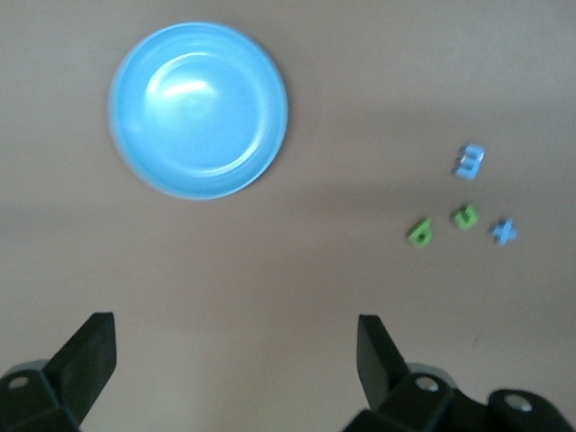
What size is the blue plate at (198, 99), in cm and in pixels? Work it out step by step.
Real size ≈ 20.4 cm
Edge pixels: (109, 110), (287, 110)
Size in the image = 287 - 109 = 178 px
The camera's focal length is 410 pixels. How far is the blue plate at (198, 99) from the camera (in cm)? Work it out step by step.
Depth = focal length * real size / size in the image = 410 * 20.4 / 178 = 47.0 cm
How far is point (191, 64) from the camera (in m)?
0.471
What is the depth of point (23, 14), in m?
0.470
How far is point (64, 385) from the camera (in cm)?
11.4
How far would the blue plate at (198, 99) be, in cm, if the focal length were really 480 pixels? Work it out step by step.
Depth = focal length * real size / size in the image = 480 * 20.4 / 178 = 55.0 cm
